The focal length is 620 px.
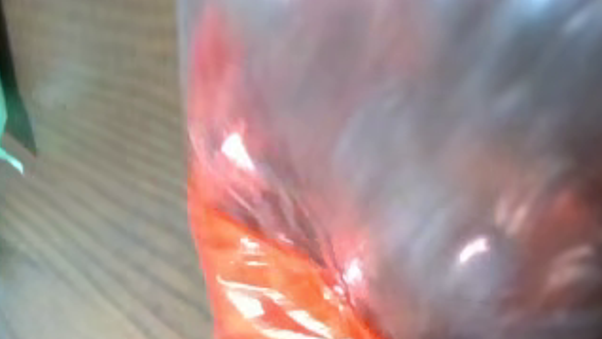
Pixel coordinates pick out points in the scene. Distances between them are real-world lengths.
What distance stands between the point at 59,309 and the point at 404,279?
169 mm

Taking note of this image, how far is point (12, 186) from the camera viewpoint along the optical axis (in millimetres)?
211

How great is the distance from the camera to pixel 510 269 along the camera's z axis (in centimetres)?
6.7

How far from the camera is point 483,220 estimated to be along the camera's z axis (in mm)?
68

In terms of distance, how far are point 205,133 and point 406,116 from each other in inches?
1.70

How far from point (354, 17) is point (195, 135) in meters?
0.04

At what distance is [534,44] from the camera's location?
0.06m

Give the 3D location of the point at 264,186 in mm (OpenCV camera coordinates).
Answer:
(-5, 3, 97)

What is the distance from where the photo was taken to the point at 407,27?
7.1 cm

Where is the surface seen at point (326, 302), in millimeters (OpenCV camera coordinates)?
(4, 21, 96)

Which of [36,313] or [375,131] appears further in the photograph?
[36,313]

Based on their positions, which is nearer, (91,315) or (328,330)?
(328,330)

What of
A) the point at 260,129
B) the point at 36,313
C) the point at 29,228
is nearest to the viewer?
the point at 260,129

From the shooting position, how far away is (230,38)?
3.78 inches

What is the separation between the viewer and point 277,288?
0.10 meters

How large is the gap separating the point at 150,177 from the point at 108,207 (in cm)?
2.8

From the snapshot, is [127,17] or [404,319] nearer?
[404,319]

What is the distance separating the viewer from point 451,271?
73 millimetres

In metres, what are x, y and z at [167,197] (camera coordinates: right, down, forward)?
(-0.027, 0.006, 0.132)

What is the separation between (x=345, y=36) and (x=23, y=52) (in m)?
0.12

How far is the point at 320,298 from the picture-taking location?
3.84 inches

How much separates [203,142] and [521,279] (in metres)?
0.06

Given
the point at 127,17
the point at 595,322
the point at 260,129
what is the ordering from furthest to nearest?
the point at 127,17, the point at 260,129, the point at 595,322
